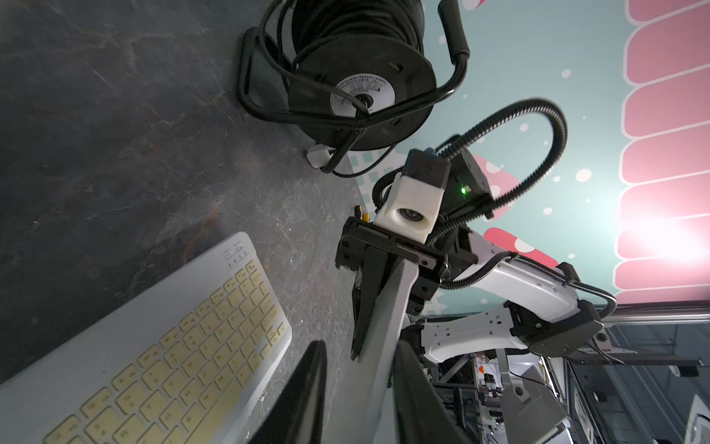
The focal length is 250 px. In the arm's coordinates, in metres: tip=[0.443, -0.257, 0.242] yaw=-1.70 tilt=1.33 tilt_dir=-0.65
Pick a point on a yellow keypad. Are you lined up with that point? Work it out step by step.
Yellow keypad: pixel (176, 350)
Spot straight below the gripper: (104, 364)
Error right in the image ≈ 0.045 m
Error up in the image ≈ 0.011 m
Image right, in the arm's axes = (cos(yaw), sin(yaw)) = (cos(-1.70), sin(-1.70)) = (-0.129, -0.992)
Image up, in the arm's axes = (-sin(yaw), cos(yaw)) = (0.992, -0.129)
Move = error right · image right + error up · image up = 0.045 · (-0.129, -0.992) + 0.011 · (0.992, -0.129) = (0.005, -0.046) m
Target = tip + move = (0.443, -0.257) + (0.005, -0.046) = (0.448, -0.303) m
Length of the move = √(0.005² + (-0.046)²) = 0.046 m
Lined up (within 0.02 m)? 0.046 ≥ 0.02, so no
